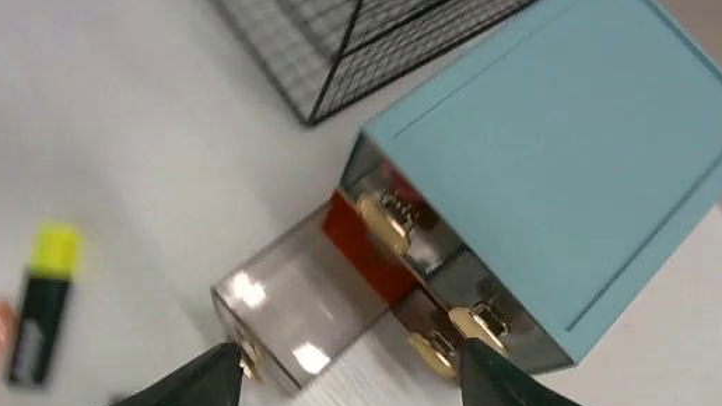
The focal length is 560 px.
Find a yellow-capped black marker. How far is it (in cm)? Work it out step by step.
Pixel: (48, 277)
Endpoints: (23, 386), (61, 224)
Span in pixels = √((61 - 23)² + (386 - 224)²) = 166 px
Real span ≈ 10.7 cm
Depth = focal length × real span / span in pixels = 560 × 10.7 / 166 = 36.1 cm
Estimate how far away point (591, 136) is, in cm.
31.5
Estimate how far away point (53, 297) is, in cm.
34.4
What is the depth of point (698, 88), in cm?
34.7
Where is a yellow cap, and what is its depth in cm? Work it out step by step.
Pixel: (56, 247)
Endpoints: (35, 246), (77, 255)
Span in pixels = √((77 - 35)² + (255 - 246)²) = 43 px
Real span ≈ 2.7 cm
Depth = focal length × real span / span in pixels = 560 × 2.7 / 43 = 35.2 cm
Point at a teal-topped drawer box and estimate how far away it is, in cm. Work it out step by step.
Pixel: (539, 177)
Endpoints: (387, 109), (616, 317)
Span in pixels = √((616 - 387)² + (317 - 109)²) = 309 px
Real span ≈ 16.0 cm
Depth = focal length × real span / span in pixels = 560 × 16.0 / 309 = 29.0 cm
